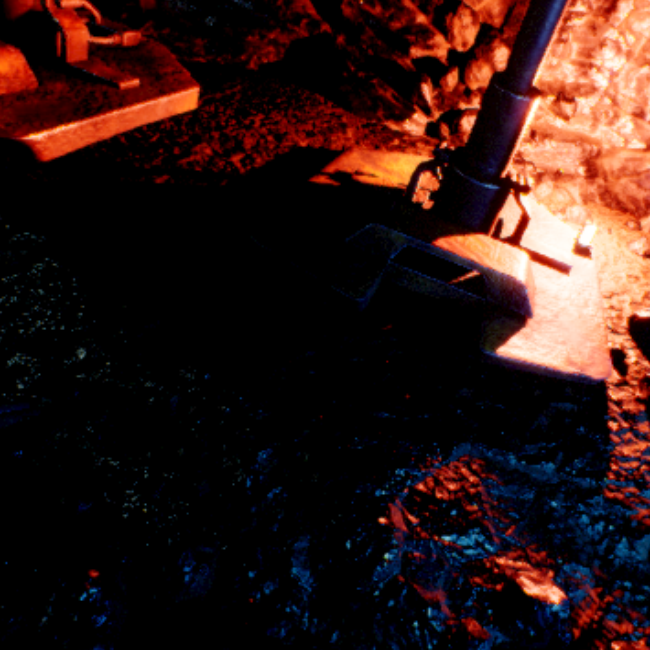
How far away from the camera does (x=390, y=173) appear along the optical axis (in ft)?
11.8

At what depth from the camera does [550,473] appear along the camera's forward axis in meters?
2.00

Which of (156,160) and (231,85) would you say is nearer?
(156,160)

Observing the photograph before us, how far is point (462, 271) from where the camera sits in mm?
2771

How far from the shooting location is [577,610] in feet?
5.47

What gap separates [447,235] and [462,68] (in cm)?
256

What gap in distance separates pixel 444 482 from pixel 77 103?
2.67 meters

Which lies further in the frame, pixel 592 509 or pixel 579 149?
pixel 579 149

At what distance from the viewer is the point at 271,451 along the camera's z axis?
1.84m

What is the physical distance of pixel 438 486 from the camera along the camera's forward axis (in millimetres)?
1847

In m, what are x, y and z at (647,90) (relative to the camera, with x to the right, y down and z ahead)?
(2.54, -1.84, 4.21)

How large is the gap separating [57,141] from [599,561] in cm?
291

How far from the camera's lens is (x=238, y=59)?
5259mm

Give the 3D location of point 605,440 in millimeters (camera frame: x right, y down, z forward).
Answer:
(1107, 454, 2157)

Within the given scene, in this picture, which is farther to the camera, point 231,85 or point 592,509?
point 231,85

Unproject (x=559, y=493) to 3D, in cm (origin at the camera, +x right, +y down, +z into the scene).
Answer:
(83, 59, 196)

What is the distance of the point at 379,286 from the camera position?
2.68 meters

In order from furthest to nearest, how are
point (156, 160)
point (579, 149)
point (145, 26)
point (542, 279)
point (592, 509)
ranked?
point (145, 26) → point (579, 149) → point (156, 160) → point (542, 279) → point (592, 509)

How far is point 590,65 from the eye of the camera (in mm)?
4252

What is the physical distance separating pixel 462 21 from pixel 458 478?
3915mm

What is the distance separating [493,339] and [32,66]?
9.51 feet

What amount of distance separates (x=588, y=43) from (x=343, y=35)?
2016 millimetres

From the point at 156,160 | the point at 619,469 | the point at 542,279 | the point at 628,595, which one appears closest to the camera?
the point at 628,595
